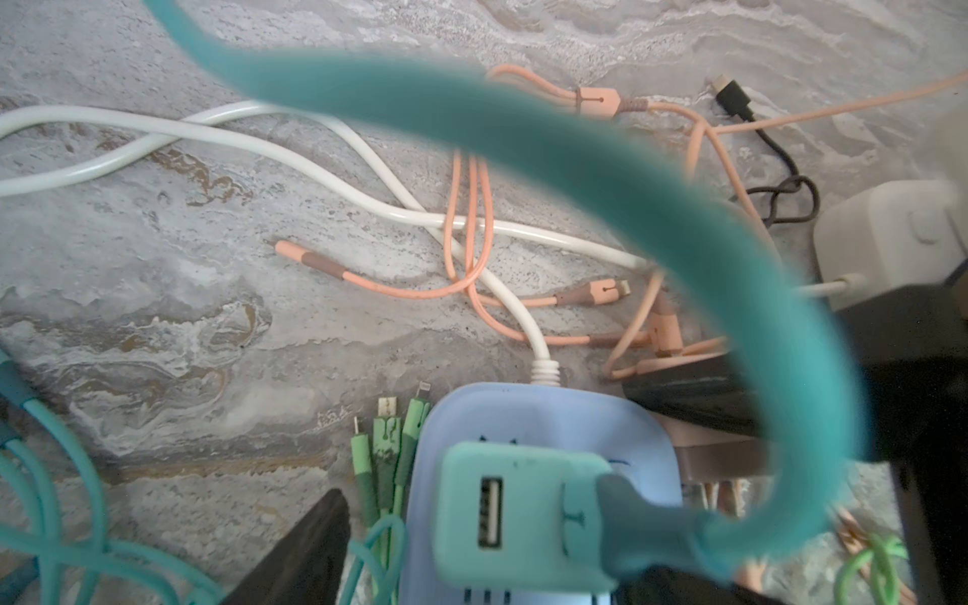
Which way should the gripper move sideways to get away from the light-blue socket at <550, 414>, left or right? -> left
Would a robot that picked up the light-blue socket at <550, 414> and carried it to the teal plug at <523, 512> need to move it farther from the camera or closer to the camera? -> closer
State whether the gripper appears to the left or right of the teal plug at <523, 512> in the photo. -> left
